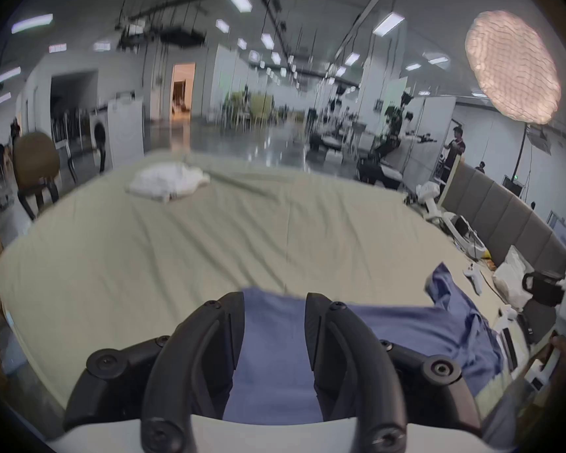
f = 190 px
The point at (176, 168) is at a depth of 625 millimetres.
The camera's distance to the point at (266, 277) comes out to 361 millimetres.
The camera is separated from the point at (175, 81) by 4593 millimetres.
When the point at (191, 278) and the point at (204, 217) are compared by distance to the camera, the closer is the point at (191, 278).
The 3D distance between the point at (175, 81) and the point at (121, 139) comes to 5593 millimetres.
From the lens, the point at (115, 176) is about 589 millimetres away.
